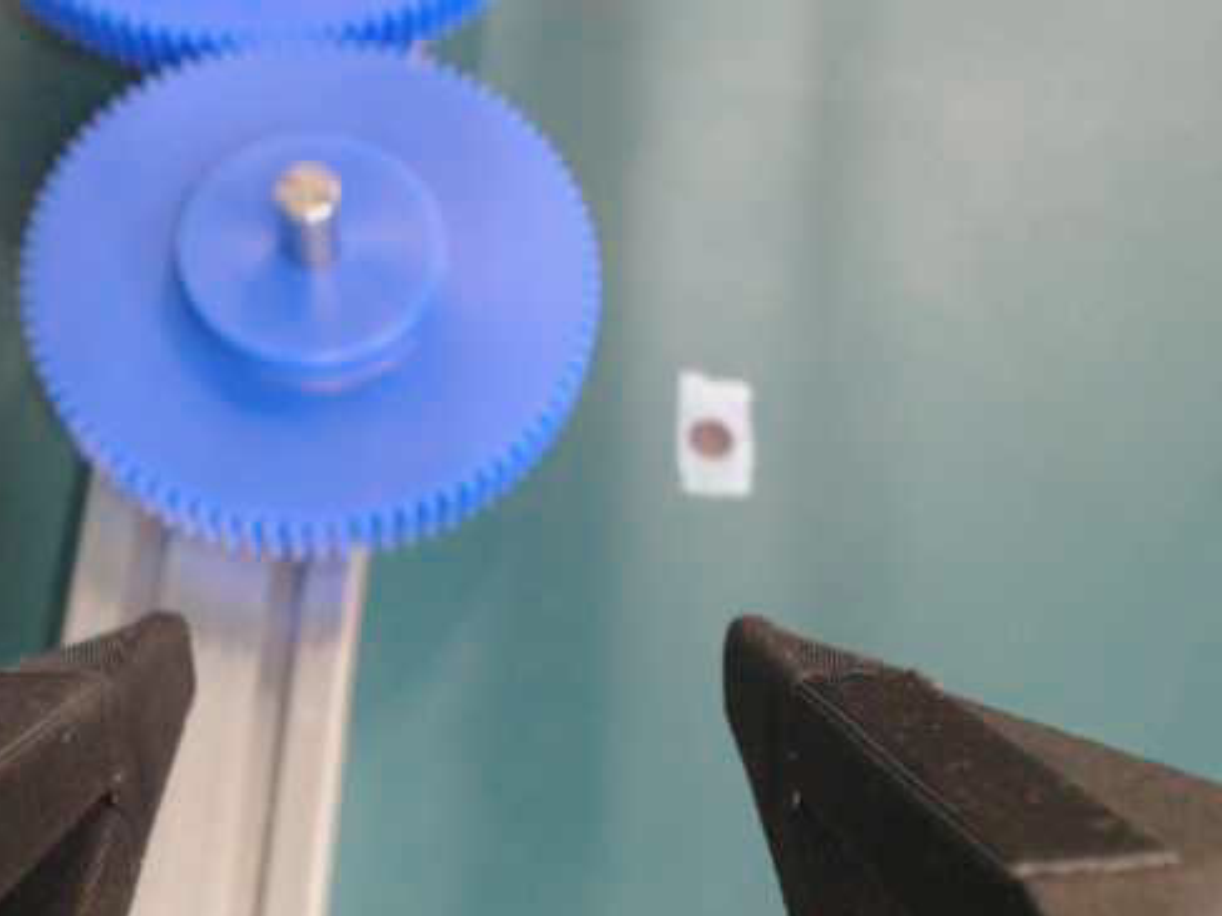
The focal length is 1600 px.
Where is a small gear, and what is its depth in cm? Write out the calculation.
Location: (309, 262)
Endpoints: (29, 339), (595, 258)
Apparent size = √((595 - 29)² + (339 - 258)²) = 572 px
Real size ≈ 12.1 cm
Depth = focal length · real size / apparent size = 1600 · 12.1 / 572 = 33.8 cm
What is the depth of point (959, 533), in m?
0.391
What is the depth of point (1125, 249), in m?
0.429
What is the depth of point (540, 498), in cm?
38.6
